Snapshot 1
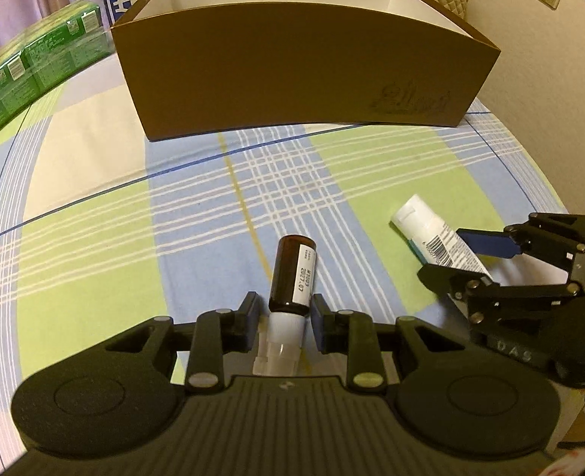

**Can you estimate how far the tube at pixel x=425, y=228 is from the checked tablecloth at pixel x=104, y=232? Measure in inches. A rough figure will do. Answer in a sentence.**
Measured in 3D, the distance from the checked tablecloth at pixel x=104, y=232 to the tube at pixel x=425, y=228 is 9 inches.

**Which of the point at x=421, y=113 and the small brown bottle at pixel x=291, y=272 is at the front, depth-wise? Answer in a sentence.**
The point at x=421, y=113 and the small brown bottle at pixel x=291, y=272 differ in depth, and the closer of them is the small brown bottle at pixel x=291, y=272.

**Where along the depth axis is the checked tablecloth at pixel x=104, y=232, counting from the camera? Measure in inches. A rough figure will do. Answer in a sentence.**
The camera sees the checked tablecloth at pixel x=104, y=232 at a depth of 7 inches.

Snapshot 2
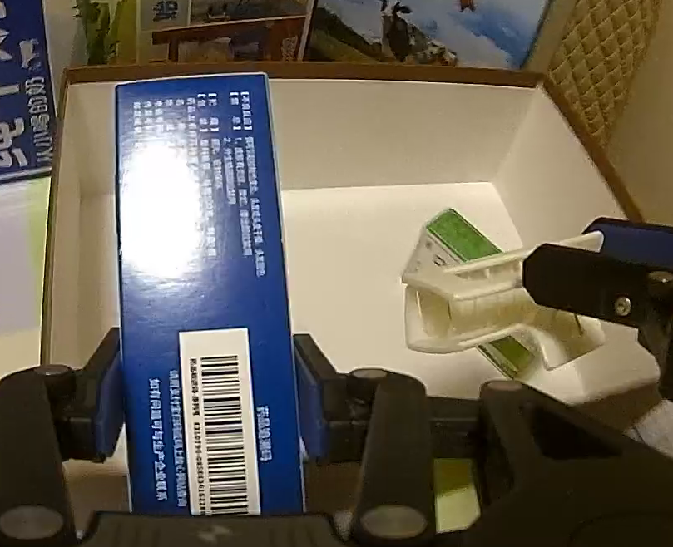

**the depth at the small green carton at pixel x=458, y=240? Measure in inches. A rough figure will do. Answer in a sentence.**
The picture puts the small green carton at pixel x=458, y=240 at a depth of 16 inches.

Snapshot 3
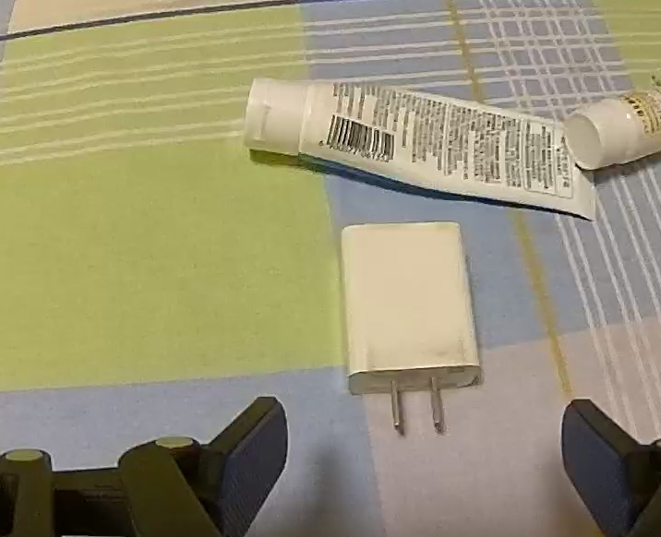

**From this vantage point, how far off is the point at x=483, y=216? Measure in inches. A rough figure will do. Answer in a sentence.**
The picture puts the point at x=483, y=216 at a depth of 10 inches.

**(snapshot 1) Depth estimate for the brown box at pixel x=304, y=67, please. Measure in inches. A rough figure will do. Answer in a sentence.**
Along the camera's viewing axis, the brown box at pixel x=304, y=67 is 8 inches out.

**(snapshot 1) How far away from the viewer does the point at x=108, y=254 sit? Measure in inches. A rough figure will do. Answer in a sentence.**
The camera's distance to the point at x=108, y=254 comes out to 7 inches.

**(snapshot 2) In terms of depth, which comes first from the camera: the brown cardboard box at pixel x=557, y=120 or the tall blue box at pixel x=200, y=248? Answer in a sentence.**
Of the two, the brown cardboard box at pixel x=557, y=120 and the tall blue box at pixel x=200, y=248, the one nearest the camera is the tall blue box.

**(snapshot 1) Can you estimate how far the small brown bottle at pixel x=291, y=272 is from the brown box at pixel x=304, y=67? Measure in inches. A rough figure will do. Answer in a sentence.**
The direct distance between the brown box at pixel x=304, y=67 and the small brown bottle at pixel x=291, y=272 works out to 6 inches.

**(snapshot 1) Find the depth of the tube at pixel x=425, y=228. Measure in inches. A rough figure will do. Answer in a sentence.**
The scene depth at the tube at pixel x=425, y=228 is 7 inches.

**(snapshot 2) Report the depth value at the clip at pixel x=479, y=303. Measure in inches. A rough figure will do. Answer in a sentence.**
Looking through the camera, the clip at pixel x=479, y=303 is about 8 inches away.

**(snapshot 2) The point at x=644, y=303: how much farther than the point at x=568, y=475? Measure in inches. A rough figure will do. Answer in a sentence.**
Subtracting the depth of the point at x=568, y=475 from that of the point at x=644, y=303 gives 3 inches.

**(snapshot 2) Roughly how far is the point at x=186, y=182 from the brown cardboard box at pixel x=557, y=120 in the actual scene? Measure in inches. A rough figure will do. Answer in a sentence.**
As the crow flies, the point at x=186, y=182 to the brown cardboard box at pixel x=557, y=120 is 14 inches.

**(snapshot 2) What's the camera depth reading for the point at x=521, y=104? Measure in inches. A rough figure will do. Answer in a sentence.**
The point at x=521, y=104 has a depth from the camera of 18 inches.

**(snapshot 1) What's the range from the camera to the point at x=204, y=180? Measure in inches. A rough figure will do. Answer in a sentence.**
The picture puts the point at x=204, y=180 at a depth of 8 inches.

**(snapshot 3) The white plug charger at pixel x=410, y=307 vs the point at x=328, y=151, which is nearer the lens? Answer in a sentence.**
The white plug charger at pixel x=410, y=307 and the point at x=328, y=151 differ in depth, and the closer of them is the white plug charger at pixel x=410, y=307.

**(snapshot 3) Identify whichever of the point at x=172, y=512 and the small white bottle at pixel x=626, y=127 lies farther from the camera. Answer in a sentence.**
Of the point at x=172, y=512 and the small white bottle at pixel x=626, y=127, the one farther from the camera is the small white bottle at pixel x=626, y=127.

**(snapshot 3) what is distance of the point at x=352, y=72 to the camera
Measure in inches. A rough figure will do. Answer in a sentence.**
The depth of the point at x=352, y=72 is 11 inches.

